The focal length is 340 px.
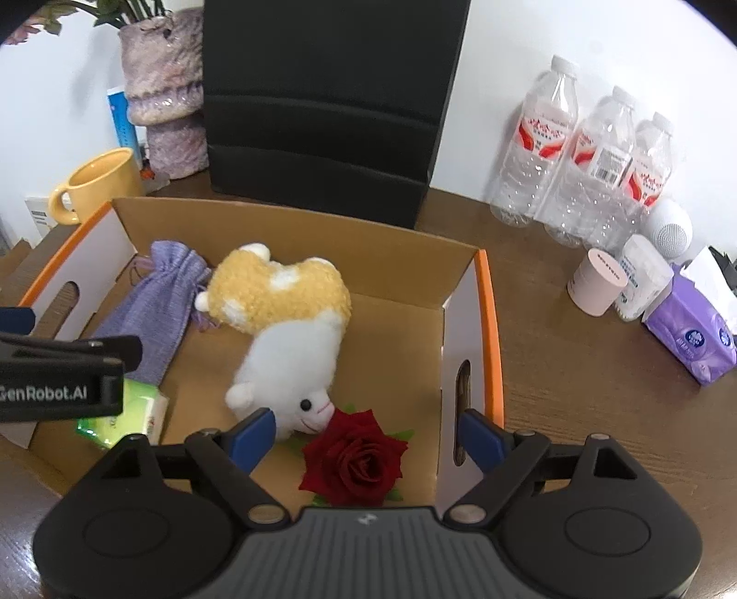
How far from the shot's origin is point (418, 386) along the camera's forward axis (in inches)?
9.52

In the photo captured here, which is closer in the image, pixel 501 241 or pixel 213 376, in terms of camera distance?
pixel 213 376

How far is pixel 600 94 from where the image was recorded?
0.842 ft

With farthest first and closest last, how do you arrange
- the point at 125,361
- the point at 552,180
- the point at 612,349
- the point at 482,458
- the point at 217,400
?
the point at 552,180 > the point at 612,349 > the point at 217,400 > the point at 125,361 > the point at 482,458

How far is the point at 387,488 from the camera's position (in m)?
0.173

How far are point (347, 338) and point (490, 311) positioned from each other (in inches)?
4.35

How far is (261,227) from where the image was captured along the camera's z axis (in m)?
0.246

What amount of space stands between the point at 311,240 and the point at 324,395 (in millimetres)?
121

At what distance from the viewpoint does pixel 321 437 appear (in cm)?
18.2

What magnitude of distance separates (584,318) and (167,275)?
1.297ft

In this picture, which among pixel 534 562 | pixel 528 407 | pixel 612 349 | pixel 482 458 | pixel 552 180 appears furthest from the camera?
pixel 552 180

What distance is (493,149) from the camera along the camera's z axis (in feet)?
1.206

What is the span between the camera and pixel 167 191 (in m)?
0.367

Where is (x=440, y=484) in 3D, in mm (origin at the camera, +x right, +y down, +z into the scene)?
(44, 94, 194)

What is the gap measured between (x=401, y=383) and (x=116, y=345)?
0.184m

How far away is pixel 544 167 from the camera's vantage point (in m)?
0.314

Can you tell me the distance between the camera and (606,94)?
253mm

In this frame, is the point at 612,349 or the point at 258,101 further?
the point at 612,349

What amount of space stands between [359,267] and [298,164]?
148 millimetres

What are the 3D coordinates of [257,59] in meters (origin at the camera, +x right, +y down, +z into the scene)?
(-0.104, -0.255, 0.231)

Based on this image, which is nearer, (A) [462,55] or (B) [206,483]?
(B) [206,483]

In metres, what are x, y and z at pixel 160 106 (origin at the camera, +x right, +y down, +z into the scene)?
(-0.246, -0.268, 0.282)

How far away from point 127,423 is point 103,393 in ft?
0.287
